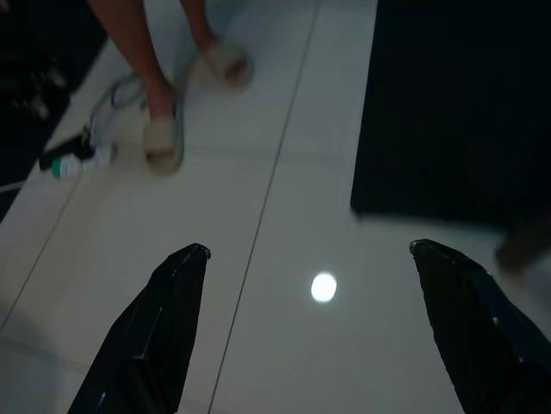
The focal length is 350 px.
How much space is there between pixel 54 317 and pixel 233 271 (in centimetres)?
48.2

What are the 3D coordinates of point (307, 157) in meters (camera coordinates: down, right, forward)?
(-0.117, 0.073, 0.889)

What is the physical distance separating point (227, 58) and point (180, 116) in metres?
0.228

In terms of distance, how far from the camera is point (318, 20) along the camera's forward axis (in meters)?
1.102

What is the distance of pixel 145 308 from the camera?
0.076 metres

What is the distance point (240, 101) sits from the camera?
1026 mm

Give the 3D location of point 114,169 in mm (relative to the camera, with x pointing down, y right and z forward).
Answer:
(-100, -483, 1024)

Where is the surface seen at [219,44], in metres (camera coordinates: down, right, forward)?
(-0.499, -0.189, 1.097)

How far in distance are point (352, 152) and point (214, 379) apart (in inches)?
23.71

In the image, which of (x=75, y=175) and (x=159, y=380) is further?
(x=75, y=175)

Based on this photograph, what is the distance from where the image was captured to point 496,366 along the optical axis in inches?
2.78

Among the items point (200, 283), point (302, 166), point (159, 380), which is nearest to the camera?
point (159, 380)

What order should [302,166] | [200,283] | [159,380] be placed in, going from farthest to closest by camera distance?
[302,166] > [200,283] > [159,380]

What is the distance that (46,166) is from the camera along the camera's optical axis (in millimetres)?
1091

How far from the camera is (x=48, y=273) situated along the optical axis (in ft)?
2.997

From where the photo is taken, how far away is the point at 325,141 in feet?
2.941

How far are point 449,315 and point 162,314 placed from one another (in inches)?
2.78

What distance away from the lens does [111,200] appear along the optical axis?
97.1cm

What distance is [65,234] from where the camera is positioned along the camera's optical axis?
95.7 centimetres

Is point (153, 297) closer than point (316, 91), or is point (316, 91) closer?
point (153, 297)

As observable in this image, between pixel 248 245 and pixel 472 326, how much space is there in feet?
2.480

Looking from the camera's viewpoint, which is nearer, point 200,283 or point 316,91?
point 200,283
